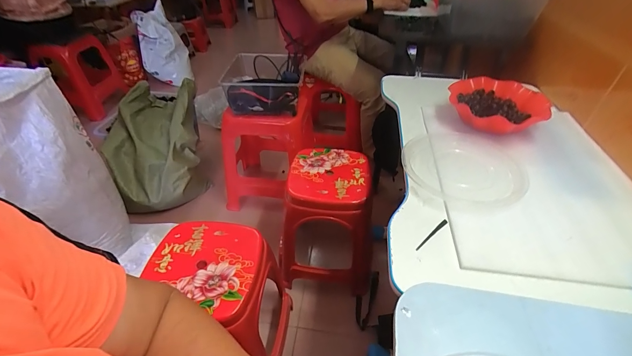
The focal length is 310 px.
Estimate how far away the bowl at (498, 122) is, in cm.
73.8
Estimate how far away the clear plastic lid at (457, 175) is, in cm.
62.4
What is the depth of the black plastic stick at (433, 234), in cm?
51.6
